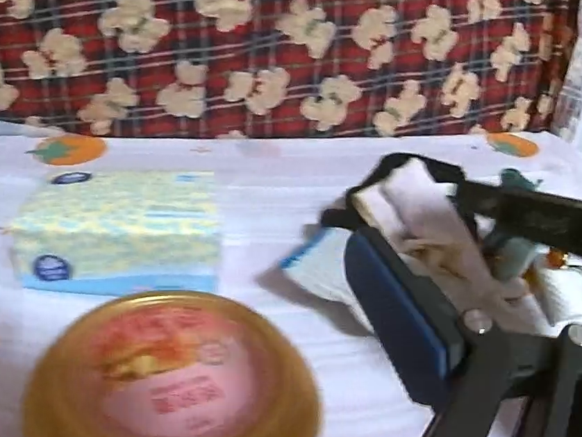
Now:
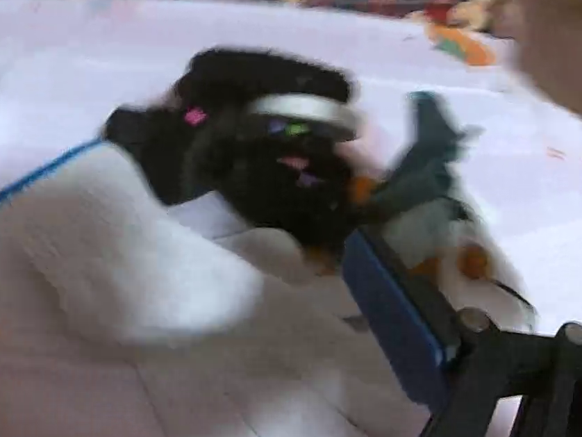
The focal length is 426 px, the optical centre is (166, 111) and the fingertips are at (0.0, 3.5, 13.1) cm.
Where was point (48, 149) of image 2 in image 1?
[278, 242]
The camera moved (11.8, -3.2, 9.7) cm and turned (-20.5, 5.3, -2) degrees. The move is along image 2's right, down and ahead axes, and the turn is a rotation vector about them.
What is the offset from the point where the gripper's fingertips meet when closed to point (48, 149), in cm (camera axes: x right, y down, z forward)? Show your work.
Match in image 1: (278, 242)
Lens distortion: small
With the camera's turn undone = (278, 242) rotated by (20.5, -5.3, 2) degrees = (231, 88)
Disparity in x = 231 - 48 = 183 px
Pixels from centre = 231 - 166 = 65 px
Depth = (focal length × move right - pixels from centre × move ahead) / disparity = (426 × 11.8 - 65 × 9.7) / 183 = (5026.8 - 630.5) / 183 = 4396.3 / 183 = 24.0 cm
Right of the camera ≈ -6.9 cm
Down from the camera ≈ 2.2 cm
From the fingertips = (right, down, depth) - fingertips = (-6.9, 2.2, 24.0) - (0.0, 3.5, 13.1) = (-6.9, -1.3, 10.9) cm
Between the fingers? no
